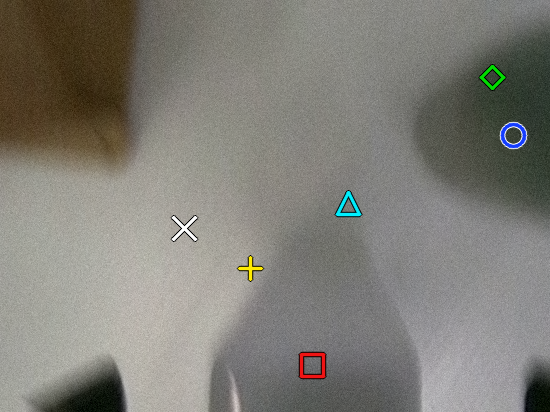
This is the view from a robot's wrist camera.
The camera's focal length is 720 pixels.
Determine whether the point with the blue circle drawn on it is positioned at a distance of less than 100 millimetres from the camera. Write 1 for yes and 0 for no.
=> 0
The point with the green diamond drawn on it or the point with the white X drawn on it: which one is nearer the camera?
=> The point with the green diamond drawn on it.
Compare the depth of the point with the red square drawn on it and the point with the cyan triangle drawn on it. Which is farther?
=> The point with the cyan triangle drawn on it.
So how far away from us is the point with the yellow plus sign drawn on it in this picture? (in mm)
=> ~310 millimetres.
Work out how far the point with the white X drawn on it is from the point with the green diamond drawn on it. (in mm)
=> ~158 millimetres.
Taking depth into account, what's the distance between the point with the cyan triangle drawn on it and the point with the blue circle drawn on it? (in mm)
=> ~129 millimetres.
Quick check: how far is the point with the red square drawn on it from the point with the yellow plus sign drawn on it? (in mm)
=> ~163 millimetres.
